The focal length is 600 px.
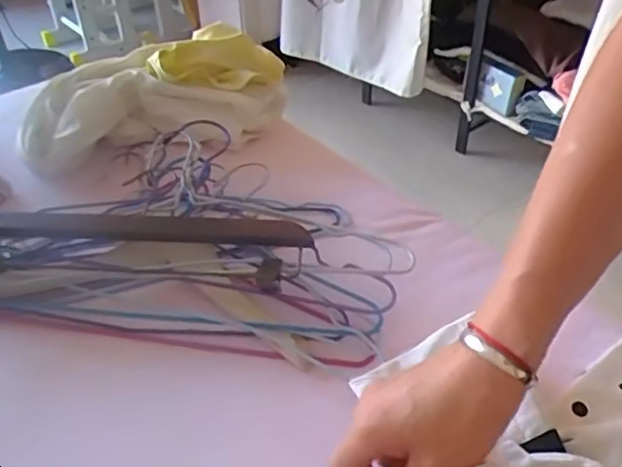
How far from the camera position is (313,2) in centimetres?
159.7

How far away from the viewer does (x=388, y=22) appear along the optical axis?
1.443 metres

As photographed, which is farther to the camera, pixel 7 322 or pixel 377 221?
pixel 377 221

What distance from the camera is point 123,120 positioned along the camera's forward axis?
75.3 centimetres

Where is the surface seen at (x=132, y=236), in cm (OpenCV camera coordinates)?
(-16.0, 0.3, 53.7)

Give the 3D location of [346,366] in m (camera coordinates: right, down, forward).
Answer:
(0.029, 0.109, 0.493)

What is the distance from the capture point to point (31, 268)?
542 mm

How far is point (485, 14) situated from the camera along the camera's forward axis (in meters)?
1.345

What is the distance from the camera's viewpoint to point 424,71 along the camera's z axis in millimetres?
1484

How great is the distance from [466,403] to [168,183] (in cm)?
41.2

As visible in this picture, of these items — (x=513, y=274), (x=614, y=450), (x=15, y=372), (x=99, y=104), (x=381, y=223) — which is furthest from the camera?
(x=99, y=104)

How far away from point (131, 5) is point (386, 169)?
1168 millimetres

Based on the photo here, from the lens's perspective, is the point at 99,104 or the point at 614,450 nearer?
the point at 614,450

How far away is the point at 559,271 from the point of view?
0.313 m

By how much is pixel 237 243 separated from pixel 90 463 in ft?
0.681

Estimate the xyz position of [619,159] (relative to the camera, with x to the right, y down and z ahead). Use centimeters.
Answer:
(15.9, -3.8, 30.9)

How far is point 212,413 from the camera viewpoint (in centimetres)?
47.0

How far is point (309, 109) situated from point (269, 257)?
1168 millimetres

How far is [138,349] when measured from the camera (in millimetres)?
507

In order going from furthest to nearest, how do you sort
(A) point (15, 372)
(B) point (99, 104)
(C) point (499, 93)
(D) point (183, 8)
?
(D) point (183, 8) > (C) point (499, 93) > (B) point (99, 104) > (A) point (15, 372)

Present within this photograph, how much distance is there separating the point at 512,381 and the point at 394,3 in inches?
50.22

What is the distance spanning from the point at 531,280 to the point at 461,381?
64 mm

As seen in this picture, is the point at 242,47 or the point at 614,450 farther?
the point at 242,47
